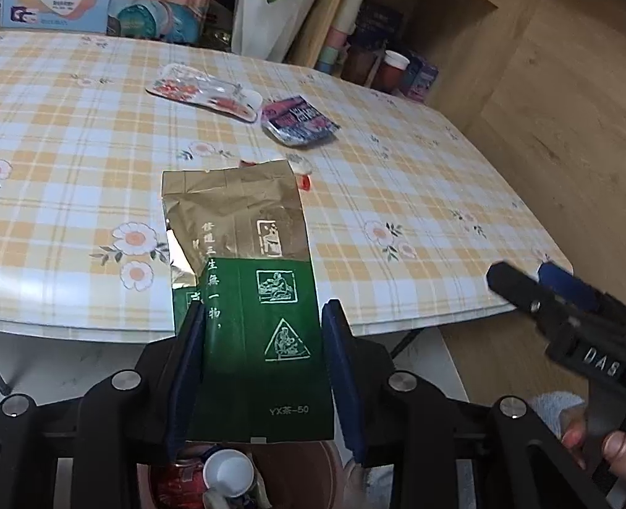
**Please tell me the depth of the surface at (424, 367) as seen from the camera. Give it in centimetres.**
99.4 cm

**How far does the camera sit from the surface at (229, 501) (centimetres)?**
54.1 cm

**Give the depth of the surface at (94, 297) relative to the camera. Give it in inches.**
10.0 in

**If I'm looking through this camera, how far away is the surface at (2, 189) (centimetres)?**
26.2 cm

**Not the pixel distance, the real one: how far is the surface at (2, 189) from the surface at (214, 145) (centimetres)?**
25.2 cm

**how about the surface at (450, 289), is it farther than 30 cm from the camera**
Yes

